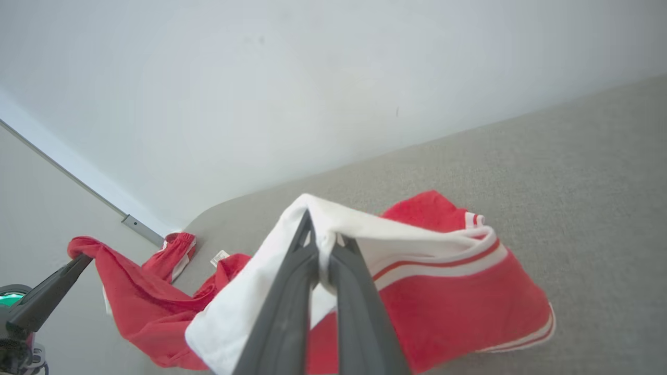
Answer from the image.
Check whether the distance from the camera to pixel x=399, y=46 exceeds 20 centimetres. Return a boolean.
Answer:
true
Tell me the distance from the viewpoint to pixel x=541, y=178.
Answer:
19.9 centimetres
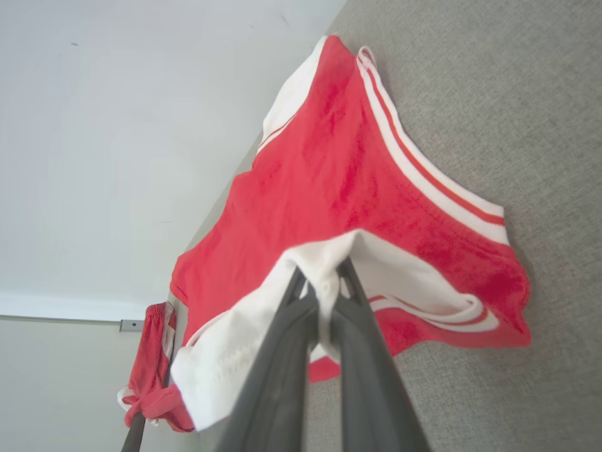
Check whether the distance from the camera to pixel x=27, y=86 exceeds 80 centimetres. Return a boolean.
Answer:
false
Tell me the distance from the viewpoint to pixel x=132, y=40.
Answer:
43.9 centimetres
